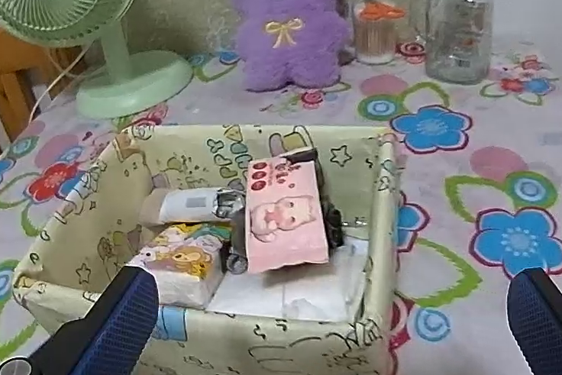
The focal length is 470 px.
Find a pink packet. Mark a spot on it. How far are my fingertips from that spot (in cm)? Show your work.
Where the fingertips would meet: at (335, 273), depth ≈ 12.9 cm
Pink packet: at (286, 232), depth ≈ 22.5 cm
Forward = object depth − fingertip depth = 22.5 − 12.9 = 9.6 cm
Right of the fingertips ≈ -2.3 cm
Down from the fingertips ≈ 0.6 cm
Total distance = √(forward² + right² + down²) = √(9.6² + (-2.3)² + 0.6²) = 9.9 cm
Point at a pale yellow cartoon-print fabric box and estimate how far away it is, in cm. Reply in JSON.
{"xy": [286, 366], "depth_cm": 19.1}
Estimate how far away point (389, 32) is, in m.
0.581
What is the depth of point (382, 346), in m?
0.185
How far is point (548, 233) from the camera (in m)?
0.331
